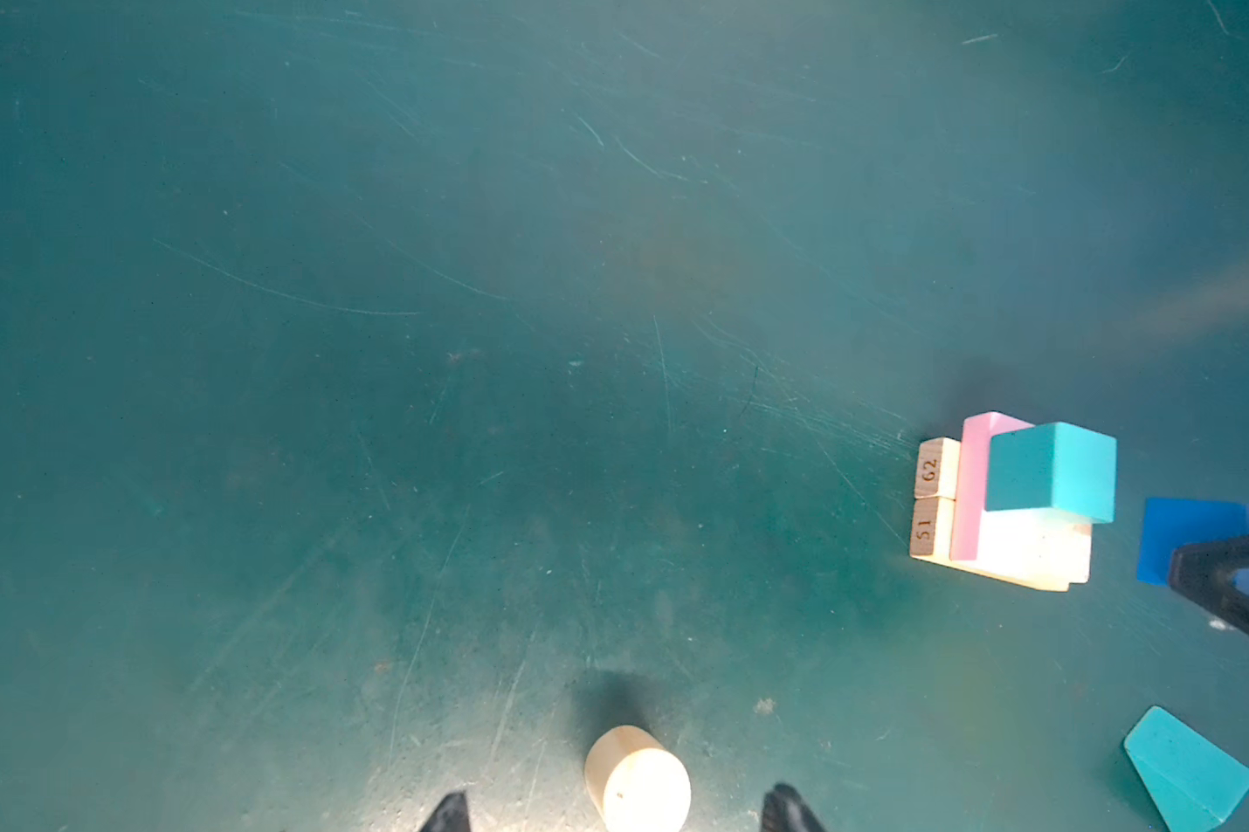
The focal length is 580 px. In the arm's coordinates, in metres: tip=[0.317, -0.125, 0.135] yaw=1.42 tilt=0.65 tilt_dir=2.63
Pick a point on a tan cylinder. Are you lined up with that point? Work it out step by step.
Tan cylinder: pixel (637, 787)
Spot straight below the gripper: (522, 668)
Error right in the picture ≈ 0.034 m
Error up in the picture ≈ -0.031 m
Picture right, in the arm's axes = (cos(yaw), sin(yaw)) = (cos(1.42), sin(1.42)) = (0.150, 0.989)
Picture up, in the arm's axes = (-sin(yaw), cos(yaw)) = (-0.989, 0.150)
Move = error right × picture right + error up × picture up = 0.034 × (0.150, 0.989) + (-0.031) × (-0.989, 0.150) = (0.036, 0.029) m
Goal = tip + move = (0.317, -0.125) + (0.036, 0.029) = (0.353, -0.096) m
Length of the move = √(0.036² + 0.029²) = 0.046 m
Lined up (within 0.02 m)? 0.046 ≥ 0.02, so no
